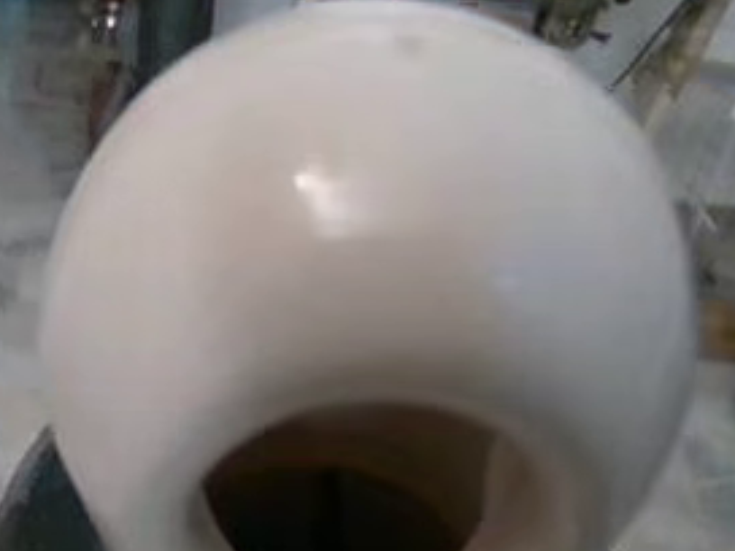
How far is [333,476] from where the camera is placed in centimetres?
6.0

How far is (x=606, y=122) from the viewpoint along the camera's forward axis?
63mm

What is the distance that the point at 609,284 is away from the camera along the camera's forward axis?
0.190 feet

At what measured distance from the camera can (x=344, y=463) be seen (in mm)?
59

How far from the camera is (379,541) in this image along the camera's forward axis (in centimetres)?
6.1

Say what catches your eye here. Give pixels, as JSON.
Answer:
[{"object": "pale broom handle", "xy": [368, 341]}]

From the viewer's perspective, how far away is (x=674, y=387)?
2.49 inches

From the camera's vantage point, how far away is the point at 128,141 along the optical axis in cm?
5.9
